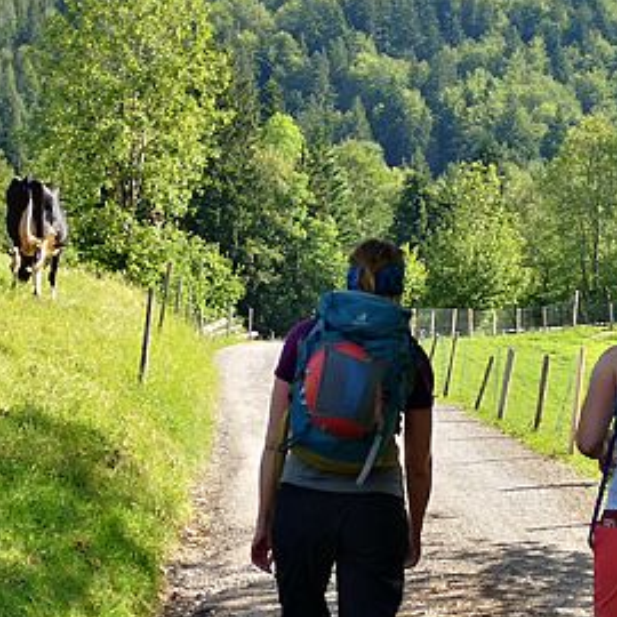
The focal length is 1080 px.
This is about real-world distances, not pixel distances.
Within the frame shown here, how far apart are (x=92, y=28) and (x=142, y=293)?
25.1ft

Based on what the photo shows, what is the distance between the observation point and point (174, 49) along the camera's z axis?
105ft

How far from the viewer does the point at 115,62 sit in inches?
1259

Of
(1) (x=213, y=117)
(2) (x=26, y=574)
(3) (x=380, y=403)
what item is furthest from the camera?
(1) (x=213, y=117)

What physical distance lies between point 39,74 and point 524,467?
78.7 feet

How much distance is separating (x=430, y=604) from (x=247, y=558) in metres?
2.09

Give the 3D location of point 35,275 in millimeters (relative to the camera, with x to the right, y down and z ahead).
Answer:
(-5172, -614, 20558)

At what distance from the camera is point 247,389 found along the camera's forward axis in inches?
1020

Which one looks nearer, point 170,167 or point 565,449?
point 565,449

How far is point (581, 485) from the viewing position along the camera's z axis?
14.1 m

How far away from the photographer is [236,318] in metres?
70.3

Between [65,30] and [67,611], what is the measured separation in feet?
92.7

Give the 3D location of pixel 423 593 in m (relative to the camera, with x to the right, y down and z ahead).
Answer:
(0.92, 2.27, 8.46)

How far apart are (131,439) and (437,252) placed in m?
63.5

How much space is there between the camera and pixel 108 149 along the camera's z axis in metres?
31.3

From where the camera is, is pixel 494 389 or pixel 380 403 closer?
pixel 380 403

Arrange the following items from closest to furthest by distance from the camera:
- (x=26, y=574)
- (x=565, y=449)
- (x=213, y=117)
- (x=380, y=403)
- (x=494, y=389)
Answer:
(x=380, y=403) < (x=26, y=574) < (x=565, y=449) < (x=494, y=389) < (x=213, y=117)

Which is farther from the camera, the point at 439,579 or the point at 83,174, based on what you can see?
the point at 83,174

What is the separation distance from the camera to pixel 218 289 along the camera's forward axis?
4899cm

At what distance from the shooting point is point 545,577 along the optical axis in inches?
355

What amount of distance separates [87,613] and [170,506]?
157 inches

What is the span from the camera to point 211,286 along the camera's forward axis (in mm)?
46157

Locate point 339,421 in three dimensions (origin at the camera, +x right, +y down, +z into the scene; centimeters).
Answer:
(12, 45, 426)
